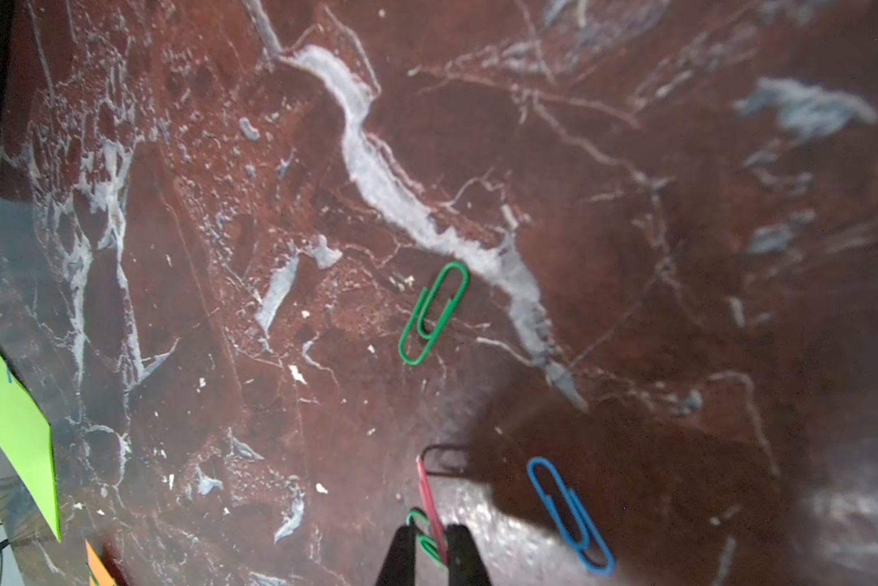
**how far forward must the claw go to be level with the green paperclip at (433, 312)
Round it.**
In the pointing direction, the distance still to close between the jaws and the green paperclip at (433, 312) is 1 in.

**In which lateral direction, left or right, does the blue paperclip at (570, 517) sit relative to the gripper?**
With the gripper as reference, the blue paperclip at (570, 517) sits to the right.

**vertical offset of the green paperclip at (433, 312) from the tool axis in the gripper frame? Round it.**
The TCP, moving up or down in gripper coordinates to center on the green paperclip at (433, 312), needs to go 2 in up.

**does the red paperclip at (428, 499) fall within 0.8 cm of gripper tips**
no

